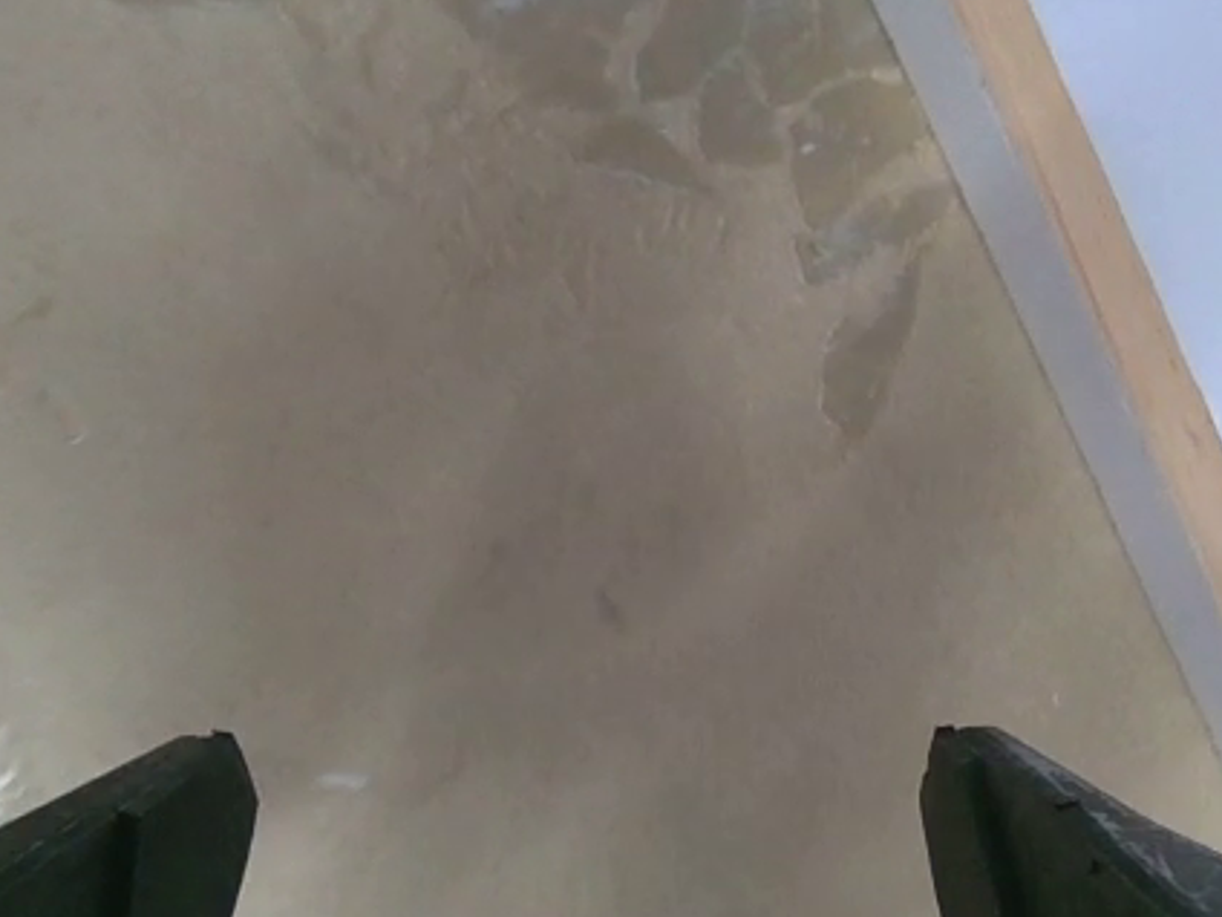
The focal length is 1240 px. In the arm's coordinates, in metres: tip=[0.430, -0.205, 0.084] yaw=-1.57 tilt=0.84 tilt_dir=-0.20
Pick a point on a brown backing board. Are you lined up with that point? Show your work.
Brown backing board: at (1168, 465)
Where the gripper would land if lowered straight down: (522, 689)
Gap right in the picture ≈ 0.125 m
Gap up in the picture ≈ 0.041 m
Picture right, in the arm's axes = (cos(yaw), sin(yaw)) = (cos(-1.57), sin(-1.57)) = (0.001, -1.000)
Picture up, in the arm's axes = (-sin(yaw), cos(yaw)) = (1.000, 0.001)
Move = gap right × picture right + gap up × picture up = 0.125 × (0.001, -1.000) + 0.041 × (1.000, 0.001) = (0.041, -0.125) m
New position = tip + move = (0.430, -0.205) + (0.041, -0.125) = (0.471, -0.330) m
Distance to move = √(0.041² + (-0.125)²) = 0.132 m
Lined up (within 0.02 m)? 0.132 ≥ 0.02, so no
